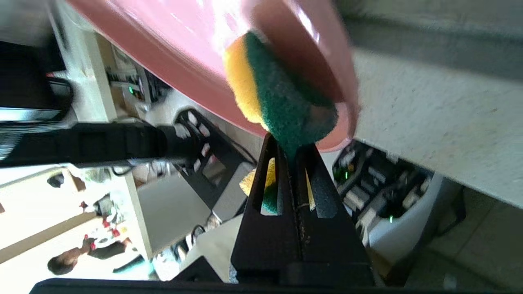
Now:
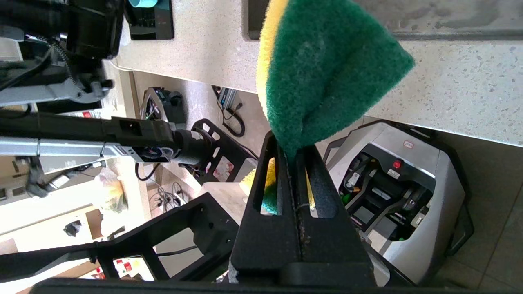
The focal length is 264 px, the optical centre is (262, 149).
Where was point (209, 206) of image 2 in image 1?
[205, 276]
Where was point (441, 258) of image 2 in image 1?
[428, 238]
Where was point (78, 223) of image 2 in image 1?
[61, 176]
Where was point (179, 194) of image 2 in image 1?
hidden
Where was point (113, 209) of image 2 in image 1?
[94, 180]
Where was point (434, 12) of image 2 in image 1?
out of view
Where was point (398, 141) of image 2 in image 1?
hidden
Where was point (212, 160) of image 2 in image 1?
[201, 158]
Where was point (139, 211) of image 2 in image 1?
[122, 183]
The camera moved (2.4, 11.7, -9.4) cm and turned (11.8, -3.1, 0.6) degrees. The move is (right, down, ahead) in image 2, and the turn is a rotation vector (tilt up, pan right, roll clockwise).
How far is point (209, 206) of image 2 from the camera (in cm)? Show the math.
Match in image 1: (205, 276)
Lens distortion: small
Corrected for the turn = (205, 276) rotated by (-11.8, 3.1, -0.6) degrees = (215, 350)
Parallax in y = 350 - 206 = 144 px
Pixels from centre = 350 - 149 = 201 px
Depth = (focal length * move down - pixels from centre * move ahead) / parallax = (264 * 11.7 - 201 * (-9.4)) / 144 = (3088.8 - (-1889.4)) / 144 = 4978.2 / 144 = 34.6 cm
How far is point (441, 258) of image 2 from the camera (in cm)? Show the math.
Match in image 1: (428, 238)
Lens distortion: small
Corrected for the turn = (428, 238) rotated by (-11.8, 3.1, -0.6) degrees = (468, 307)
Parallax in y = 307 - 258 = 49 px
Pixels from centre = 307 - 149 = 158 px
Depth = (focal length * move down - pixels from centre * move ahead) / parallax = (264 * 11.7 - 158 * (-9.4)) / 49 = (3088.8 - (-1485.2)) / 49 = 4574 / 49 = 93.3 cm
